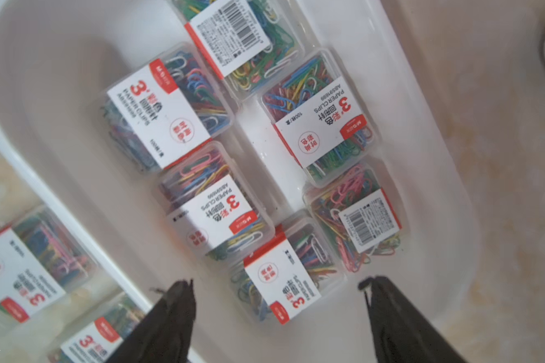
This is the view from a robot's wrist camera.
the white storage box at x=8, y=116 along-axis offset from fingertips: 5 centimeters
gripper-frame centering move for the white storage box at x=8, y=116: 12 centimeters to the left; 5 centimeters up
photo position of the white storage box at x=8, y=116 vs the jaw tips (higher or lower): higher
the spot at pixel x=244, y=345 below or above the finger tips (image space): below
